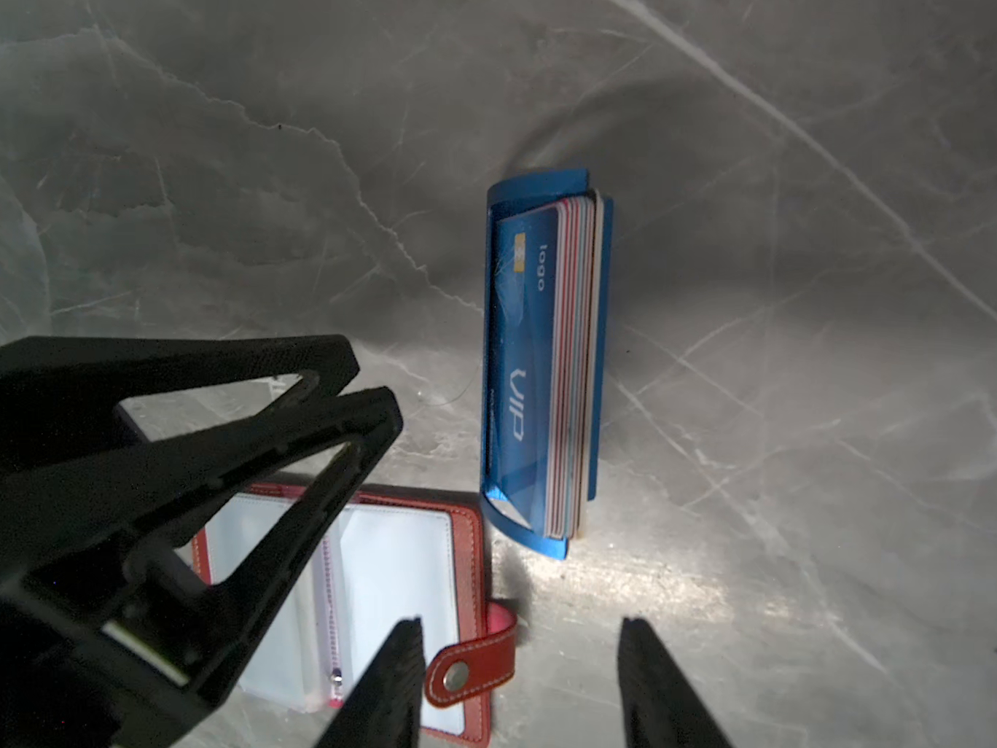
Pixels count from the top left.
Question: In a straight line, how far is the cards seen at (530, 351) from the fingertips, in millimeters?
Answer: 78 mm

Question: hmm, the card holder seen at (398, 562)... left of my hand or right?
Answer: Left

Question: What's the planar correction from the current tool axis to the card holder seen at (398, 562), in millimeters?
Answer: Left by 51 mm and down by 86 mm

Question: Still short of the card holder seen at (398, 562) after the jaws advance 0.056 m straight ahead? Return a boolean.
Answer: True

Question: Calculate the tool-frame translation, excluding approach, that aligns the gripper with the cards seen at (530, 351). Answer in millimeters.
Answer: Right by 6 mm and up by 23 mm

